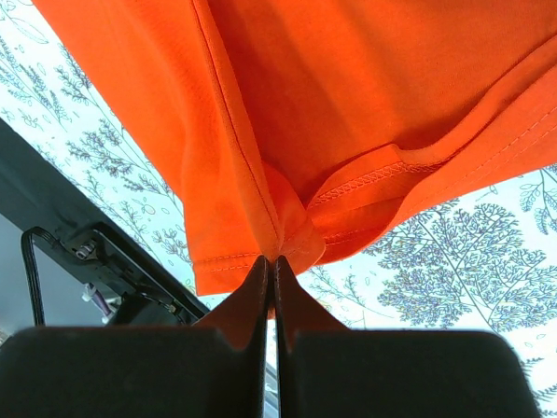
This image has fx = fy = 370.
**Question:** Along the viewing direction, how far away is pixel (346, 90) (centimeters)?
**Answer:** About 16.0 centimetres

**Question:** Work out how far pixel (334, 225) is from the camera's viewpoint. (in centimeters)
**Answer:** About 20.1 centimetres

**Question:** please estimate depth for pixel (160, 141)
(in centimeters)
**Answer:** About 20.0 centimetres

**Question:** Depth estimate for pixel (52, 118), please. (in centimeters)
**Answer:** About 23.2 centimetres

**Question:** Which of pixel (180, 257) or pixel (308, 120) is the shorter distance from the camera?
**Answer:** Pixel (308, 120)

